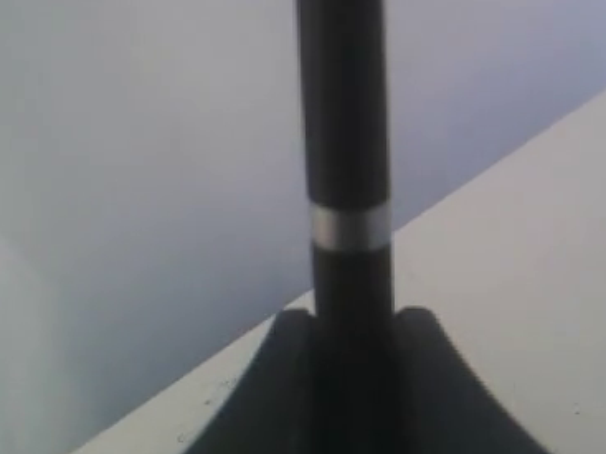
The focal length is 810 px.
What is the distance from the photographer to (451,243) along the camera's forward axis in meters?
0.428

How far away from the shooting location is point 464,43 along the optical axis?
50.2 cm

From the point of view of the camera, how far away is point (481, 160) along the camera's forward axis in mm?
543

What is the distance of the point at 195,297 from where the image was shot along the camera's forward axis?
1.687 ft

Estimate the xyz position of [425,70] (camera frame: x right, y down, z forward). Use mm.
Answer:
(77, -98, 501)

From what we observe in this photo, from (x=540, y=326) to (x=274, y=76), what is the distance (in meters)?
0.207

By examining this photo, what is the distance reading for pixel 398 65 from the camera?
1.620 ft

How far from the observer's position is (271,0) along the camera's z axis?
17.54 inches

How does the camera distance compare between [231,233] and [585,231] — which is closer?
[585,231]

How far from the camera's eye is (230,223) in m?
0.499

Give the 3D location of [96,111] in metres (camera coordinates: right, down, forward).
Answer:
(-0.111, -0.063, 0.442)

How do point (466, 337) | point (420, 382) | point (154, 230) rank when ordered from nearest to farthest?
point (420, 382)
point (466, 337)
point (154, 230)

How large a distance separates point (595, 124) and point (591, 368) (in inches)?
6.59

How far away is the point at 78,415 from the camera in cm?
52.5

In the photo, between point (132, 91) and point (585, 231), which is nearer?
point (585, 231)

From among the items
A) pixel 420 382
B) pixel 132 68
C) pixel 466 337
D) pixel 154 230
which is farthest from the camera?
pixel 154 230

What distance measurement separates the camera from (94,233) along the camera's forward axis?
0.474m

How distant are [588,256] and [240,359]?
18.3 centimetres

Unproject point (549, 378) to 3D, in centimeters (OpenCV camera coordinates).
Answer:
(10.2, 6.3, 34.1)

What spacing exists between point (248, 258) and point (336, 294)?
1.383 feet

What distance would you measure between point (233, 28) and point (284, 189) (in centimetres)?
10.6

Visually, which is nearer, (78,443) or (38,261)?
(38,261)

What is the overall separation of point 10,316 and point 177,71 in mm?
171
